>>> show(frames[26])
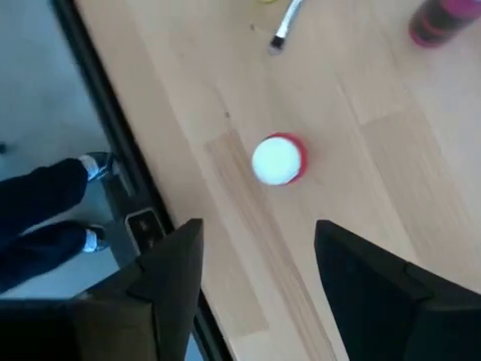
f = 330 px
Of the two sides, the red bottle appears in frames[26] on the right.
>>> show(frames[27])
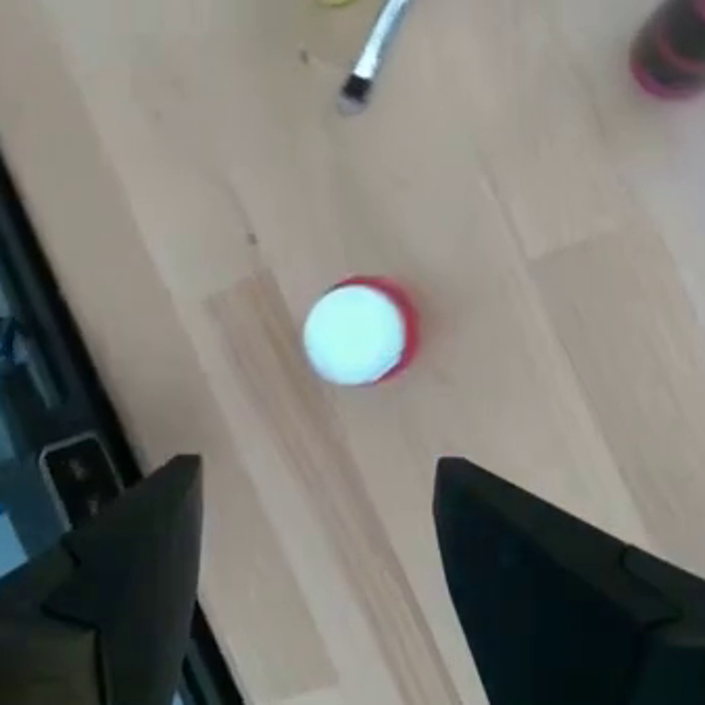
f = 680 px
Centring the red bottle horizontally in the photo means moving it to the left.
